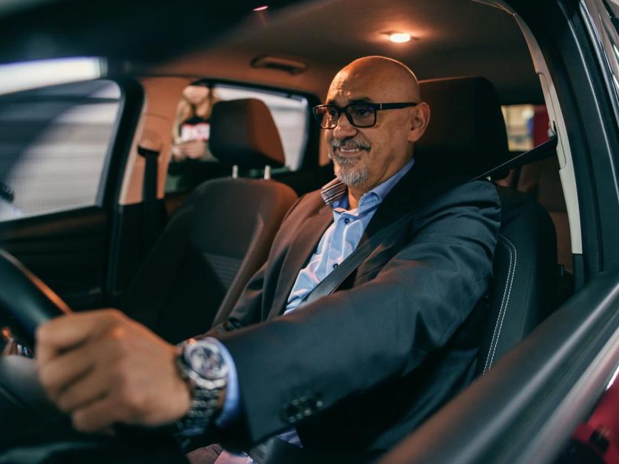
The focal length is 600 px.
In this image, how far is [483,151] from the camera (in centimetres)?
163

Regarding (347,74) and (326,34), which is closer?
(347,74)

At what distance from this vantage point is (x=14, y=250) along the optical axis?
2654 millimetres

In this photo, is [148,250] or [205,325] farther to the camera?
[148,250]

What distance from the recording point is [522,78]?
115 inches

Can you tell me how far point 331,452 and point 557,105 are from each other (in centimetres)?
96

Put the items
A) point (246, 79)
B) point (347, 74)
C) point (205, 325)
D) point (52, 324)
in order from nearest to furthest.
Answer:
point (52, 324) → point (347, 74) → point (205, 325) → point (246, 79)

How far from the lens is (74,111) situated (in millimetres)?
2597

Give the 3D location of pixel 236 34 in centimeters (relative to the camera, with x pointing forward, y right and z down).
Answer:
(53, -6, -17)

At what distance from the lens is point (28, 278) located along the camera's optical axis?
82 cm

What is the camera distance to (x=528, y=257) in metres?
1.48

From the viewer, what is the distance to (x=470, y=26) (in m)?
2.60

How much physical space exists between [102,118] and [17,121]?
1726mm

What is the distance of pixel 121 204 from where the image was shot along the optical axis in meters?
3.34

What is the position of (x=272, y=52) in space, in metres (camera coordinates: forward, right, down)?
(3.32, -0.20, -0.99)

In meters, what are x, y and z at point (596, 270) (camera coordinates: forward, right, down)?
(1.32, 0.65, 0.09)

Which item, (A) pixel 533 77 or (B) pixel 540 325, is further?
(A) pixel 533 77

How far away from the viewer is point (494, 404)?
30.8 inches

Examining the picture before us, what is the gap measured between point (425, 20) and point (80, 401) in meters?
2.39

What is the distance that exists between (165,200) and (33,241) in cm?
86

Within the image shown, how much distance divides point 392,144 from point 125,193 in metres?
2.00

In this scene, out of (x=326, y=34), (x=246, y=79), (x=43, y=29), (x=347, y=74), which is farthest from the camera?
(x=246, y=79)

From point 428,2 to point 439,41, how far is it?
1.80 feet
